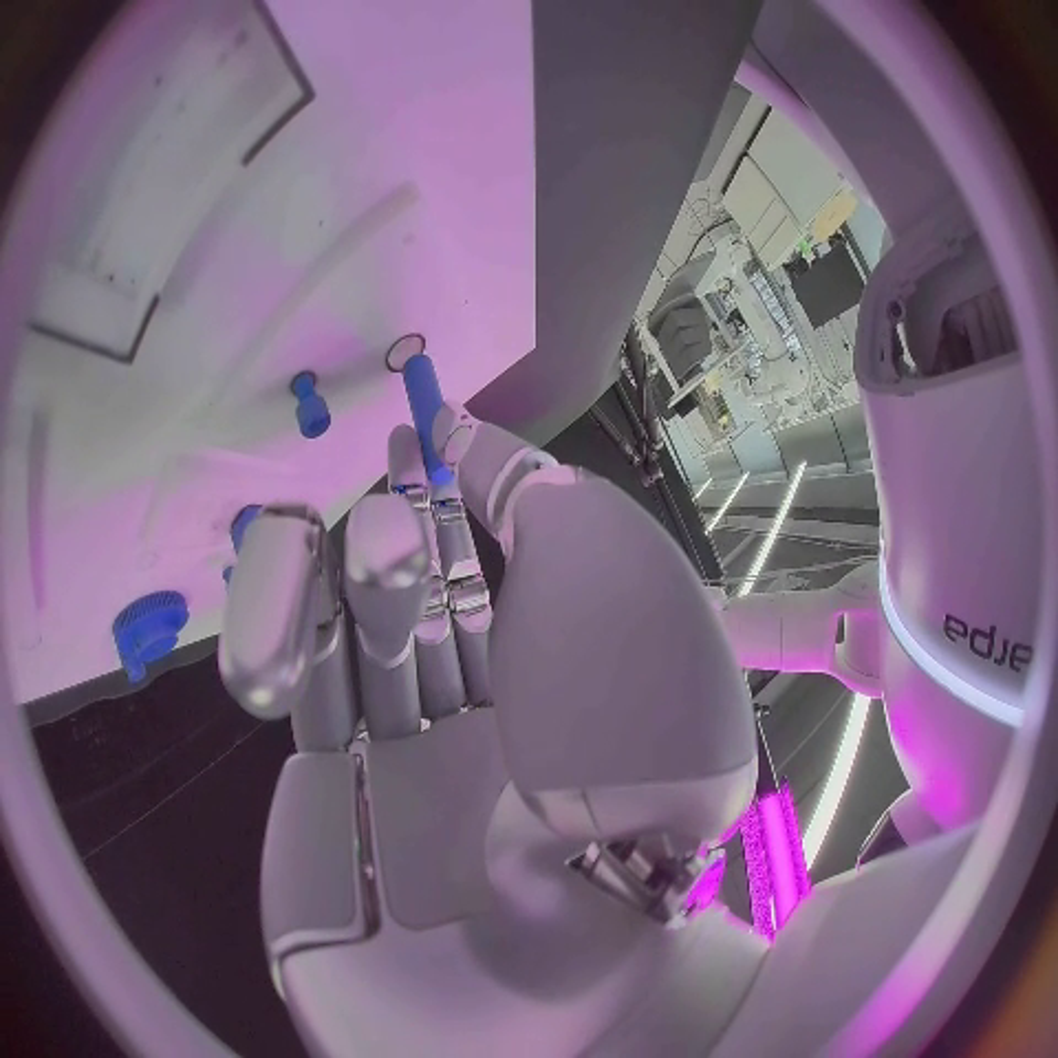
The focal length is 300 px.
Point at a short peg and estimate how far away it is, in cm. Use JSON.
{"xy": [309, 404], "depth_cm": 9.9}
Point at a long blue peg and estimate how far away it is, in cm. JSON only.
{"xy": [422, 400], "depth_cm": 13.2}
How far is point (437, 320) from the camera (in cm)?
13.9
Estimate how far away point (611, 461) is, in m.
0.67
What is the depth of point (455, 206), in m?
0.09
